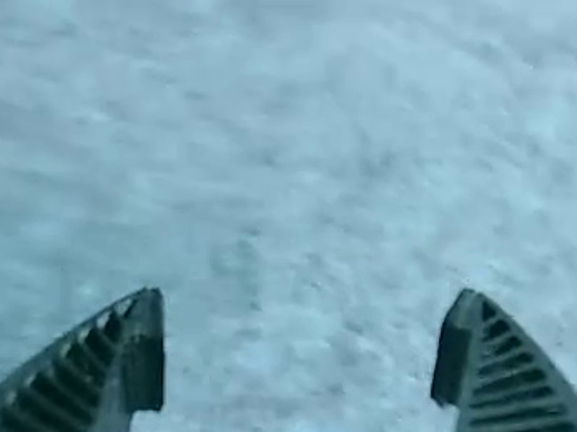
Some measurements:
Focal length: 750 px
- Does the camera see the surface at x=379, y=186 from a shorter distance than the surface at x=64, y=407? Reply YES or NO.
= NO
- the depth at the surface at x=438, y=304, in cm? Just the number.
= 17.7
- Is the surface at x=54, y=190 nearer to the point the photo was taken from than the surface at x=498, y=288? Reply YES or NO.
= YES
